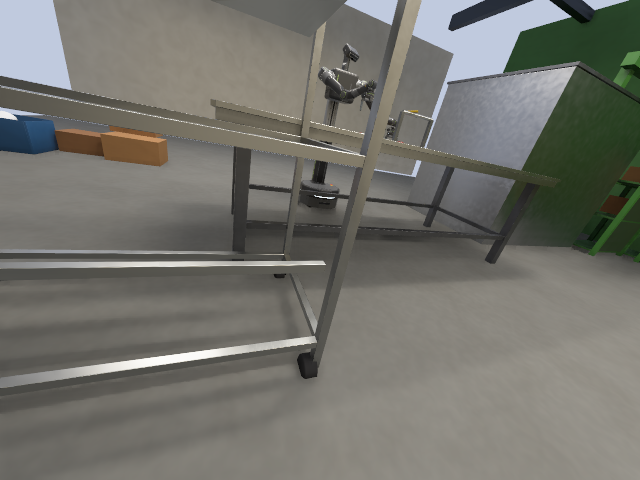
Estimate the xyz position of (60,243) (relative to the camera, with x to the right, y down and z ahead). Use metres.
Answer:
(-1.479, 0.020, 1.325)

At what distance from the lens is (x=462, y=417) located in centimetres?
86.1

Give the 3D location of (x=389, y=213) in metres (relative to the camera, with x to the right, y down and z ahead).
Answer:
(1.016, -0.387, 3.397)

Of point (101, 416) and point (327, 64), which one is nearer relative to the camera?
point (101, 416)

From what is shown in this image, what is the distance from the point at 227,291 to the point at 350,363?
0.713m

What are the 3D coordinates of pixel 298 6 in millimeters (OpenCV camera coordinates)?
(-67, -725, 722)

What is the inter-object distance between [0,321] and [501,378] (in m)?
2.039

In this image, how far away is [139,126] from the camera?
422mm

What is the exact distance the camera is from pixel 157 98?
6414mm

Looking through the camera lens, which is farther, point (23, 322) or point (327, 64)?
point (327, 64)

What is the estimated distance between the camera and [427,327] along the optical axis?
1280mm

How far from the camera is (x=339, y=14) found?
22.571 feet

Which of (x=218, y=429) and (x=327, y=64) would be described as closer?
(x=218, y=429)

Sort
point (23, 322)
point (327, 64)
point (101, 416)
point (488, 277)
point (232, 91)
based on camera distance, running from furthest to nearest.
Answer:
point (327, 64) > point (232, 91) > point (488, 277) > point (23, 322) > point (101, 416)

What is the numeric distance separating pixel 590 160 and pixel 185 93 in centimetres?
861.4

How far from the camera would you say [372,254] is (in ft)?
6.568

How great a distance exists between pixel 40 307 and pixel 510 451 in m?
1.832

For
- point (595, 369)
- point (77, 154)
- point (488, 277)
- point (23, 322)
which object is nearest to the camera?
point (23, 322)

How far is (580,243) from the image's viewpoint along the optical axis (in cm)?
371.4

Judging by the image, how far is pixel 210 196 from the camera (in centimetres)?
255.3

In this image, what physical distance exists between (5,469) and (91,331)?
1.362 feet

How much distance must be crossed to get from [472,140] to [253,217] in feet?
9.689

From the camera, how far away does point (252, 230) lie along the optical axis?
197.3 cm
